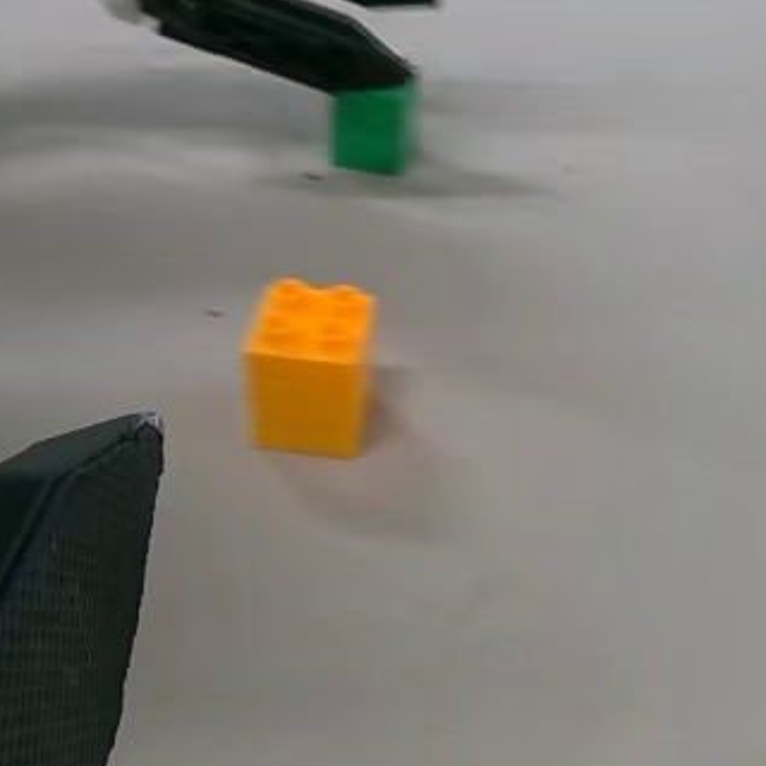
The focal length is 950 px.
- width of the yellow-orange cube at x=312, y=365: 1.3 in.
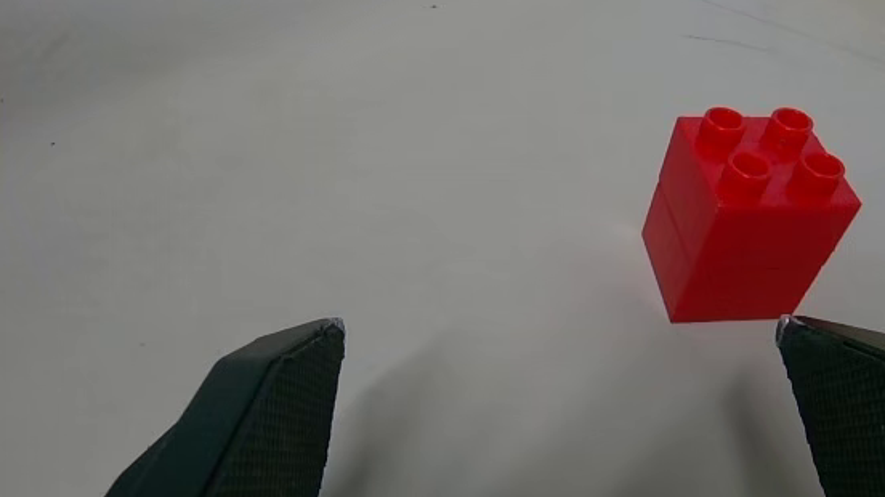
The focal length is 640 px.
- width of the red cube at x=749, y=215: 1.8 in.
